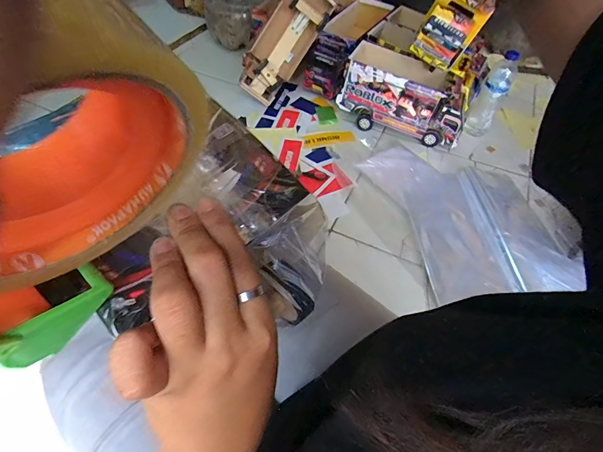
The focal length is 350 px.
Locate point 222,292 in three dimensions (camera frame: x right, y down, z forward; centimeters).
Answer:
(-3.6, 3.0, 15.7)

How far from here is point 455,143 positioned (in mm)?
924

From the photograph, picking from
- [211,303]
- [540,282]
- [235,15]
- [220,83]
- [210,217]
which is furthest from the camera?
[235,15]

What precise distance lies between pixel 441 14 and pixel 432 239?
53.0cm

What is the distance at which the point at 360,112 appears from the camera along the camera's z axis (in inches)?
37.00

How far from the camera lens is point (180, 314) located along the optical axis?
140 mm

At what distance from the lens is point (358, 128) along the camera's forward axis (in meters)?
1.012

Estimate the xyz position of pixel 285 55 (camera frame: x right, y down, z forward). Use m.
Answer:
(-0.044, -0.482, 0.985)

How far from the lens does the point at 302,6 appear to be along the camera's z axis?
2.987 ft

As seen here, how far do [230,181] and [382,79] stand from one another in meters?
0.765

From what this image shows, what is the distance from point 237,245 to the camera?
0.586ft

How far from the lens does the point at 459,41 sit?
2.603ft

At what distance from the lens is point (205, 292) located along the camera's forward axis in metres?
0.153

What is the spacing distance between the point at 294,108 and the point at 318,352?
78.2cm

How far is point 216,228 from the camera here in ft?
0.591

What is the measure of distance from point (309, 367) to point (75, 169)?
0.367 m

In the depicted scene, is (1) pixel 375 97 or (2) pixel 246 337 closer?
(2) pixel 246 337

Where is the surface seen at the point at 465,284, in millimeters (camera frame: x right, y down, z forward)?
(312, 111, 667)

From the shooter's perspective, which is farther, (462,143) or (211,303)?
(462,143)

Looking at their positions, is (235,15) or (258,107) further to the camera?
(235,15)

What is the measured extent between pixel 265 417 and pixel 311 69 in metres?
1.009

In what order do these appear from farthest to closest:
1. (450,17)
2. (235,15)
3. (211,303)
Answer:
(235,15), (450,17), (211,303)

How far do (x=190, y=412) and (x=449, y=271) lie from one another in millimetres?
638
